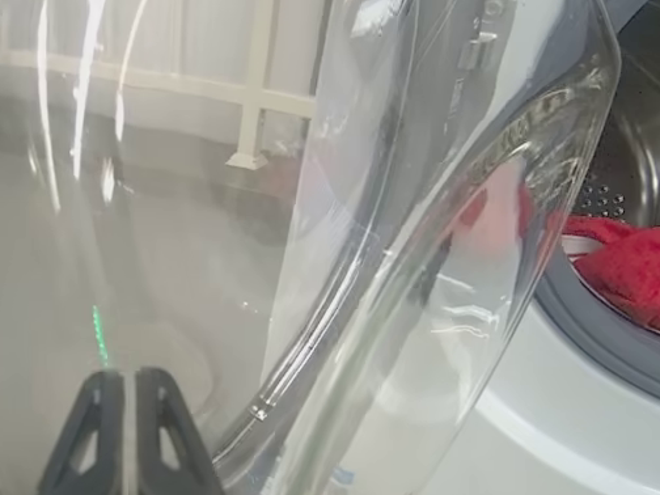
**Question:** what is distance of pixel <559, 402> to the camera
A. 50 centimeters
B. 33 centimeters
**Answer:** A

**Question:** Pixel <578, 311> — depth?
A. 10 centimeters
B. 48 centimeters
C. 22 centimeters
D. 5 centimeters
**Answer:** B

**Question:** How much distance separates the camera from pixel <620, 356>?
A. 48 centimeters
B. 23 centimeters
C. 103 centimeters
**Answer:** A

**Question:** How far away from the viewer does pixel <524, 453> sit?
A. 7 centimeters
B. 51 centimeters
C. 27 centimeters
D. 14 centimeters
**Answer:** B

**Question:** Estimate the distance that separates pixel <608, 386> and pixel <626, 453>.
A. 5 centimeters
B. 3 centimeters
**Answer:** A

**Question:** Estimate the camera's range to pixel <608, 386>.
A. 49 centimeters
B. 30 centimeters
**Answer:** A

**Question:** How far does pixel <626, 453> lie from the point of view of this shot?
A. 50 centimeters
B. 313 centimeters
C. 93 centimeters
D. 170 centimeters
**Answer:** A

